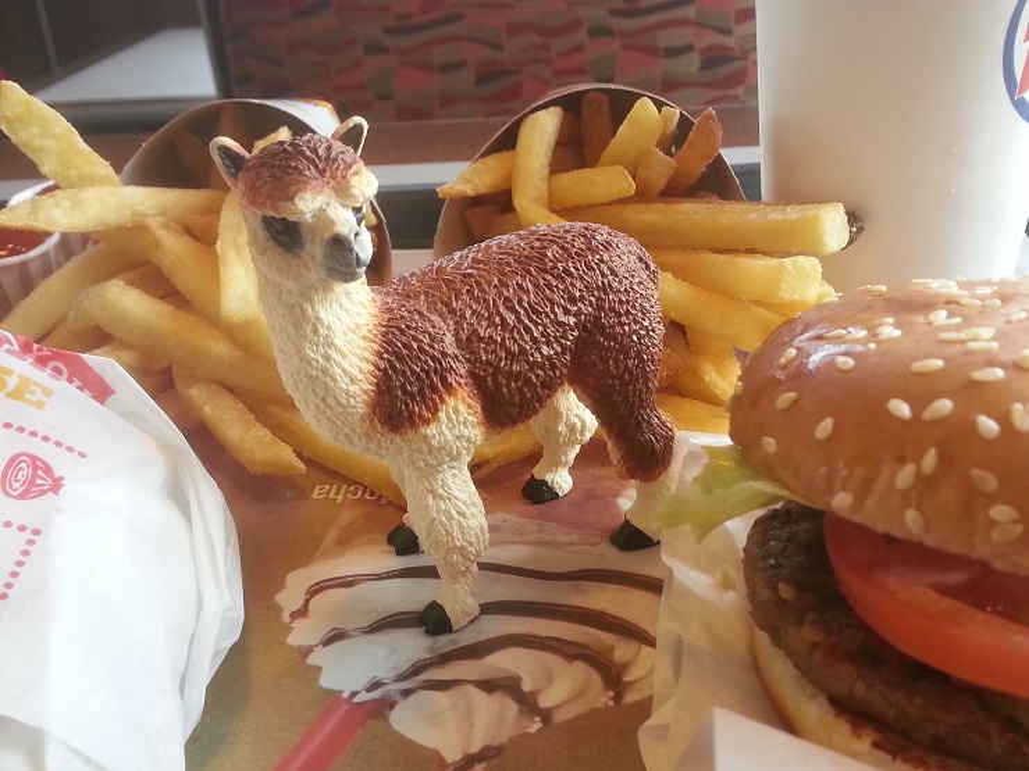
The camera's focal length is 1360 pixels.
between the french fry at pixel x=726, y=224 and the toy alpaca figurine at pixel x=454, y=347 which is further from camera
the french fry
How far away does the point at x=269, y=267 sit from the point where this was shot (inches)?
approx. 7.8 in
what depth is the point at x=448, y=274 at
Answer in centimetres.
approx. 22.4 cm
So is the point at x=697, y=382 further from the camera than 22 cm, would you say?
yes
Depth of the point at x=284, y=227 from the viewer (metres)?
approx. 0.193 m
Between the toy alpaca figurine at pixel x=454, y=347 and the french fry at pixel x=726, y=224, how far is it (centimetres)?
approx. 7.3 cm
